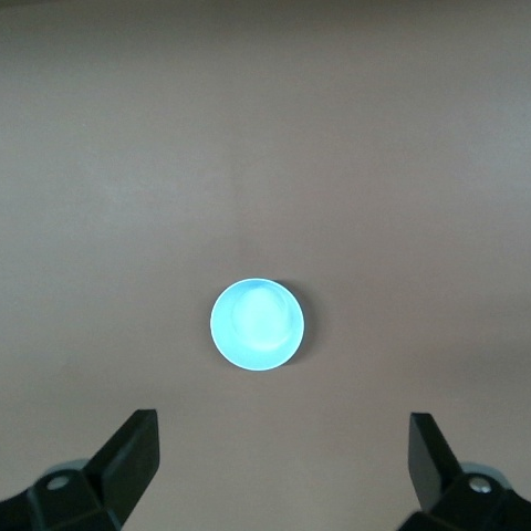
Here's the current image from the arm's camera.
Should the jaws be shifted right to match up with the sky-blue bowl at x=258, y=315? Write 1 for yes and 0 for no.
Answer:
0
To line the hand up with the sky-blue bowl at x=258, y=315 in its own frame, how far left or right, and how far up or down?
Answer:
0.063 m left, 0.055 m down.
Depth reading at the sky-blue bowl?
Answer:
0.583 m.
